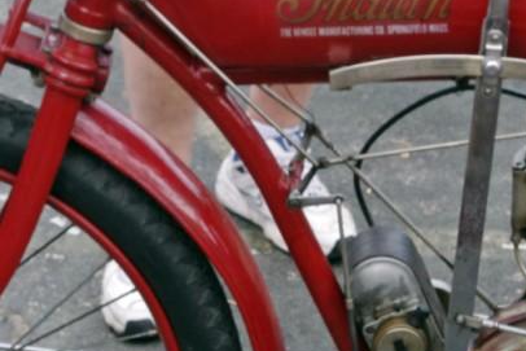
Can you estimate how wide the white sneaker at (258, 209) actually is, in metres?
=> 0.103 metres
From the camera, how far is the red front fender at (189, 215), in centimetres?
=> 217.8 centimetres
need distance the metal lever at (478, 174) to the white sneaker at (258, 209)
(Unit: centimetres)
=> 86.0 centimetres
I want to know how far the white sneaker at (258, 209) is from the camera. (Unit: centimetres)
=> 295.9 centimetres
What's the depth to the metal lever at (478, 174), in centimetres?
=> 213.0 centimetres
